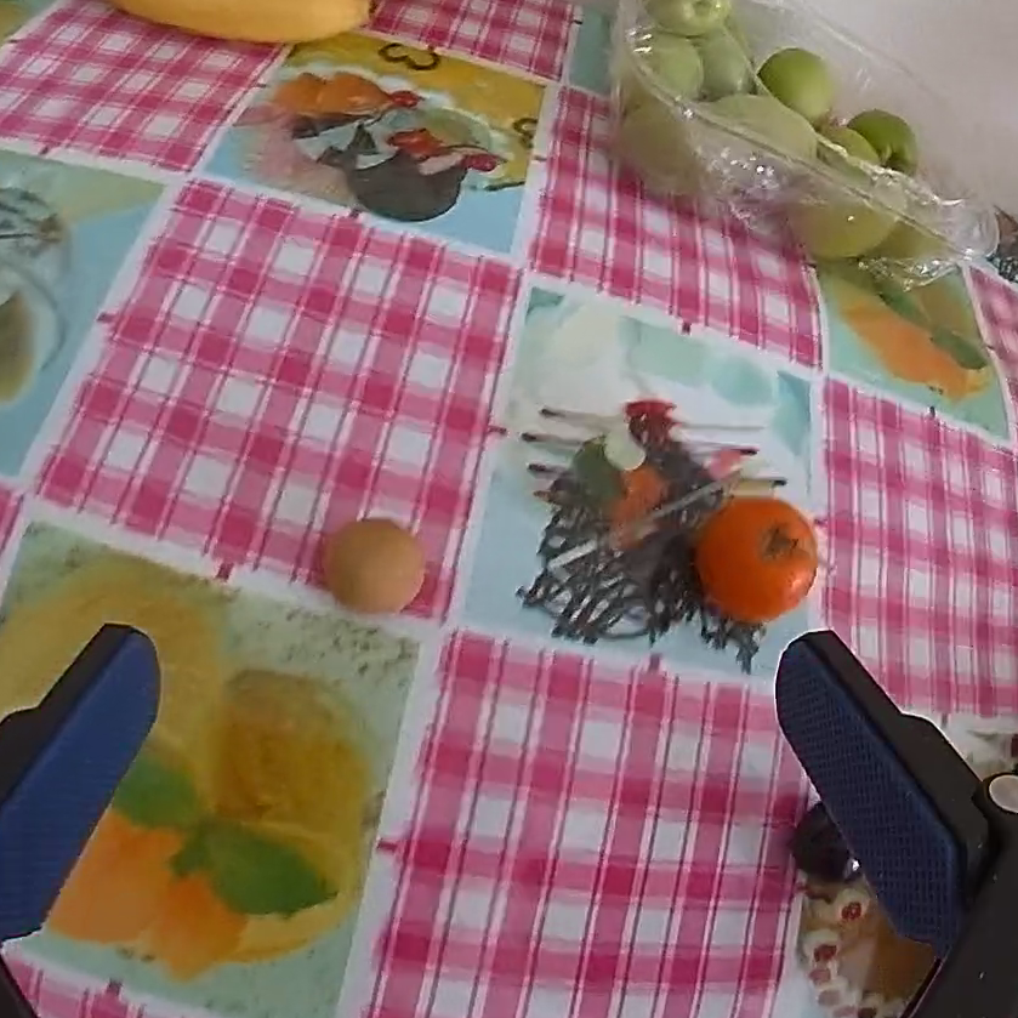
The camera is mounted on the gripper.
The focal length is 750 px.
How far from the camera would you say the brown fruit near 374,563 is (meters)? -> 0.179 meters
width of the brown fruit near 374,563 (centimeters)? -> 2.8 centimeters
